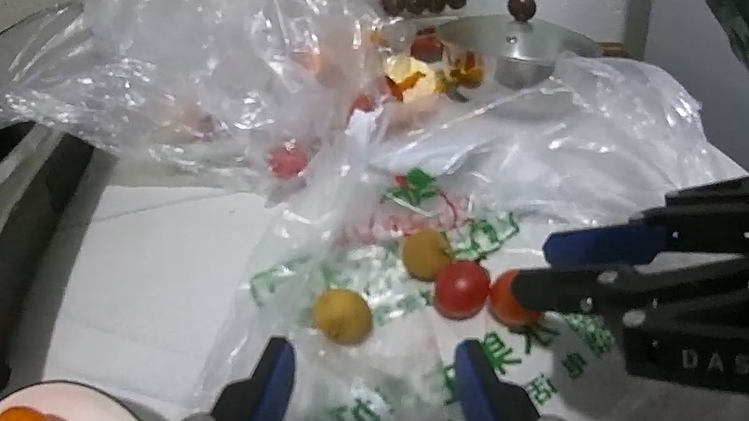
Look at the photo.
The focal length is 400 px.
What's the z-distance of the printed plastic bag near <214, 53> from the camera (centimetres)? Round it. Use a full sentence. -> Looking through the camera, the printed plastic bag near <214, 53> is about 24 centimetres away.
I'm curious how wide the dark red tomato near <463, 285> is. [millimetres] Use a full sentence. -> Side to side, the width of the dark red tomato near <463, 285> is about 26 millimetres.
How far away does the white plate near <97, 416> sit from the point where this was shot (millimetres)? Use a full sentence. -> The depth of the white plate near <97, 416> is 139 millimetres.
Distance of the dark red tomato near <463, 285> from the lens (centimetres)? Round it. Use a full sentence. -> The dark red tomato near <463, 285> lies at roughly 19 centimetres from the camera.
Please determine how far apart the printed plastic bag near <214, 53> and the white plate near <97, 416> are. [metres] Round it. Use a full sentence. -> The distance separating the printed plastic bag near <214, 53> and the white plate near <97, 416> is roughly 0.23 metres.
